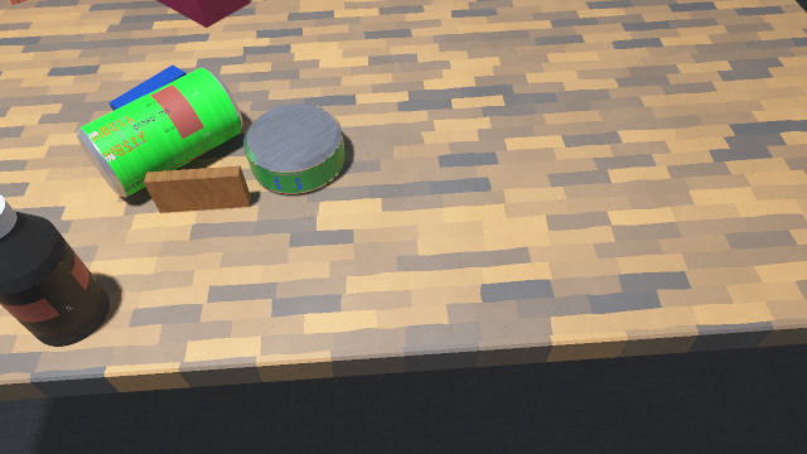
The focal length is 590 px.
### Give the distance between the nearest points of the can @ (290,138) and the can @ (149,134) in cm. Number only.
1.2

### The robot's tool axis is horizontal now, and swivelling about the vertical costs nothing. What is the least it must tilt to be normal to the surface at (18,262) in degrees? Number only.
31

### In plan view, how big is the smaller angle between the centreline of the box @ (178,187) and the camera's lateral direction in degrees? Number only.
4

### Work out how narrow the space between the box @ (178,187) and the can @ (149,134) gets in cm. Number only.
0.9

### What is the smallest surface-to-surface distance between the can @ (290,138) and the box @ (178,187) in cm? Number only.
1.3

